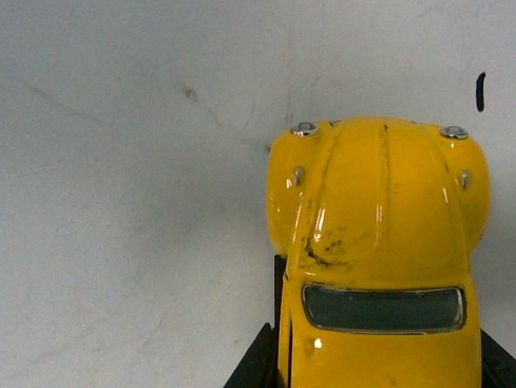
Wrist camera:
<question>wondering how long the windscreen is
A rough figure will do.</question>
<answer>29 mm</answer>
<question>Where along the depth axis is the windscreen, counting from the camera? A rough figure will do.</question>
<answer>76 mm</answer>
